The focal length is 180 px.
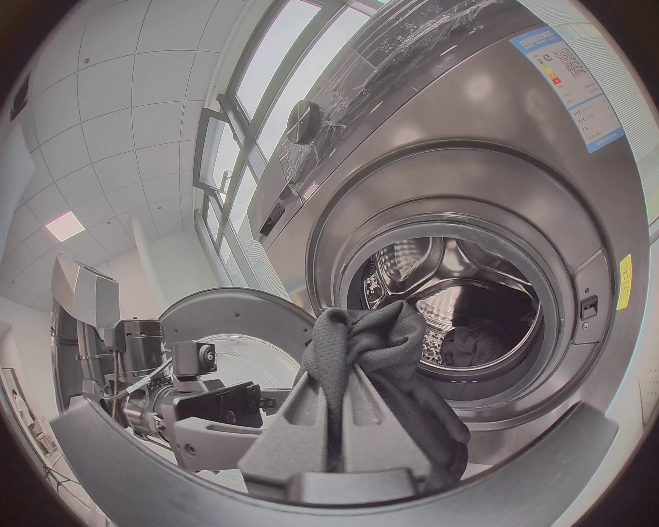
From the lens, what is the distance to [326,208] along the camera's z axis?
237mm

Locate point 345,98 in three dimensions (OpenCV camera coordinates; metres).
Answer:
(0.015, -0.173, 0.146)

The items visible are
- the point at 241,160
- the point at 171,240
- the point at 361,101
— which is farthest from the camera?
the point at 171,240

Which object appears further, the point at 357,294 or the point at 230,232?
the point at 230,232

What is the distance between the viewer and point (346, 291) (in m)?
0.278

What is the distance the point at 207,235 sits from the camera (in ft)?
10.947

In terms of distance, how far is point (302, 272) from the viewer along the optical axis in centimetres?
33.9

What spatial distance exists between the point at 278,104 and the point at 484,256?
167.6 cm

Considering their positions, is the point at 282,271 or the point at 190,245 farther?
the point at 190,245

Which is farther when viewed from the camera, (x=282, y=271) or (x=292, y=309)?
(x=282, y=271)

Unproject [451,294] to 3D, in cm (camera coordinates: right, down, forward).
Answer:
(33.5, 8.7, 43.5)

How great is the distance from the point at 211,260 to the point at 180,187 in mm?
1585

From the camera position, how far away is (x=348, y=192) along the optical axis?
0.688 feet

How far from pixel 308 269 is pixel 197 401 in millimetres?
260

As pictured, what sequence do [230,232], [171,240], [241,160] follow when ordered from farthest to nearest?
[171,240], [230,232], [241,160]

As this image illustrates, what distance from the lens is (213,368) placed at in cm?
12.1

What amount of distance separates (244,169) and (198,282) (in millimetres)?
2747

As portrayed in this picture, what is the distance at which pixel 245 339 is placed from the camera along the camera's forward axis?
0.936 ft

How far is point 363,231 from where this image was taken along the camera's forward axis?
223 millimetres

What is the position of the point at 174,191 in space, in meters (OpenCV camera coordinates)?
(-2.610, -1.199, 2.271)

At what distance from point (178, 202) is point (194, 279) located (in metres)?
1.598

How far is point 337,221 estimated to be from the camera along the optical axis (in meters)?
0.243

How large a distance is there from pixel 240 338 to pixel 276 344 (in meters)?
0.066
